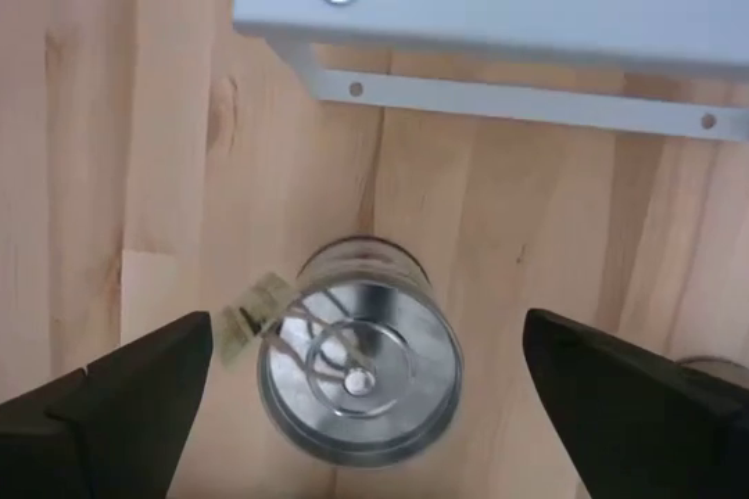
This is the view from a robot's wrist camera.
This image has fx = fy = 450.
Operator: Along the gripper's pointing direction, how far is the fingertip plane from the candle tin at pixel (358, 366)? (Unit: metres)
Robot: Approx. 0.046 metres
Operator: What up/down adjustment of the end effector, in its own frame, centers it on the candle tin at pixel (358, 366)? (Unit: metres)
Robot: 0.042 metres down
